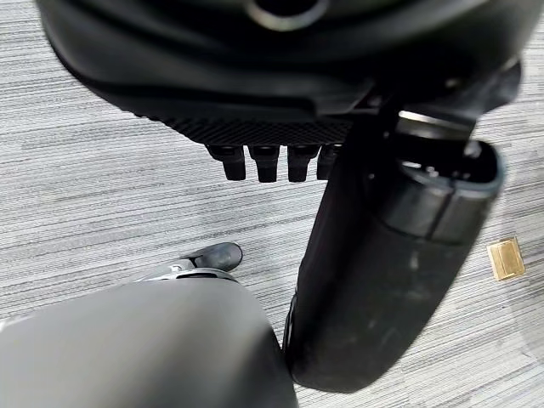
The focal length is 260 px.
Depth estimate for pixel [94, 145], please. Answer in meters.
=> 0.569 meters
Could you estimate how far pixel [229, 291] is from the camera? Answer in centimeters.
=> 15.9 centimeters
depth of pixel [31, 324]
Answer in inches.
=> 5.3 inches
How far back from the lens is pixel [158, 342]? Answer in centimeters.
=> 11.6 centimeters
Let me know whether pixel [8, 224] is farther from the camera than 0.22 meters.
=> yep
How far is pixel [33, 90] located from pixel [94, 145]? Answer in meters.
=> 0.180 meters
